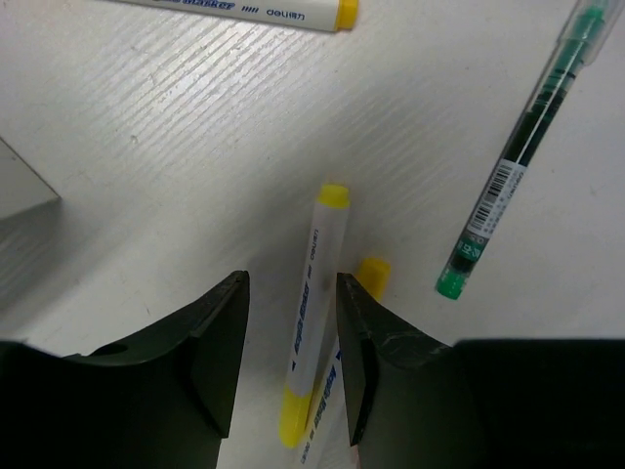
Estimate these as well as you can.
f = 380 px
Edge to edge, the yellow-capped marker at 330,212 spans 0.013m.
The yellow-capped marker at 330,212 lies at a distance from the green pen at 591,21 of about 0.109m.
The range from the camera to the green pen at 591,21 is 0.129m.
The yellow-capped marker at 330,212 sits 0.144m from the camera.
